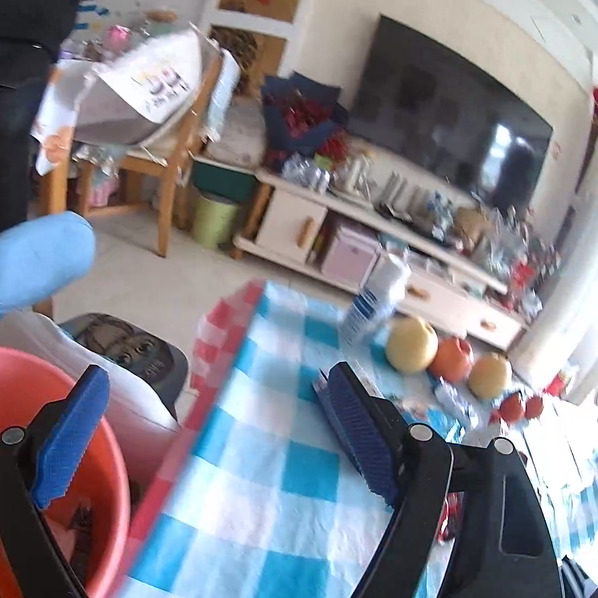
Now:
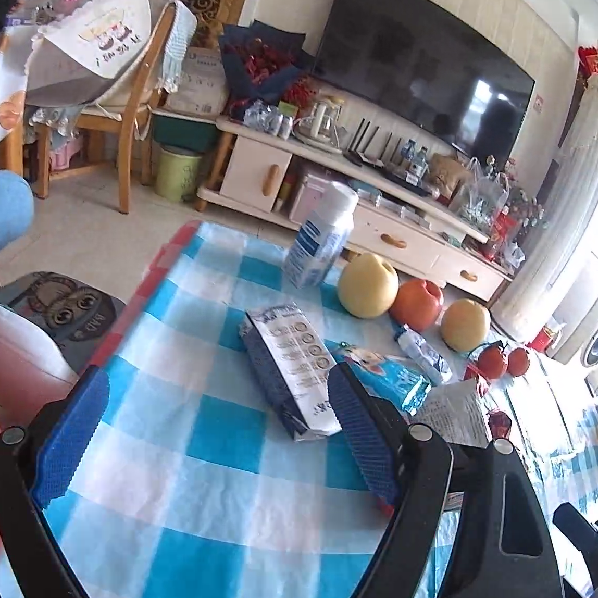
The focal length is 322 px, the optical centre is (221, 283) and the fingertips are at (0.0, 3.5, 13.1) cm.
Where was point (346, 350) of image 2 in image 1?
[398, 401]
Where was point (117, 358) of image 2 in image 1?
[217, 409]
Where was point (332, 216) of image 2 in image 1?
[387, 284]
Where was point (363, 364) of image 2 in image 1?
[412, 413]
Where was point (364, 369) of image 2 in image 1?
[414, 417]
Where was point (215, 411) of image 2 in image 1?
[300, 453]
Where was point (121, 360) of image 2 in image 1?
[221, 411]
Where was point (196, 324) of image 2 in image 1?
[276, 379]
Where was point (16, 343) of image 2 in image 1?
[123, 394]
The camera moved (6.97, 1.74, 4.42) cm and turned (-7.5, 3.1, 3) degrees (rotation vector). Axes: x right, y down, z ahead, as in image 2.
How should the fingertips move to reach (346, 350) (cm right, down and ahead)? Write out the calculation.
In image 1: (398, 401)
Lens distortion: too large to triangulate
Estimated depth ≈ 28.8 cm
Right of the camera ≈ 12.1 cm
Down from the camera ≈ 6.4 cm
Offset = (right, down, depth) − fingertips = (12.1, 6.4, 28.8) − (0.0, 3.5, 13.1) = (12.1, 2.9, 15.7) cm
Would the fingertips close on that exact spot? no
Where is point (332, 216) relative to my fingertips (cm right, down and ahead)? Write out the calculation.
In image 1: (387, 284)
Lens distortion: too large to triangulate
Estimated depth ≈ 34.2 cm
Right of the camera ≈ 12.6 cm
Down from the camera ≈ -7.6 cm
Offset = (right, down, depth) − fingertips = (12.6, -7.6, 34.2) − (0.0, 3.5, 13.1) = (12.6, -11.1, 21.1) cm
Would the fingertips close on that exact spot? no
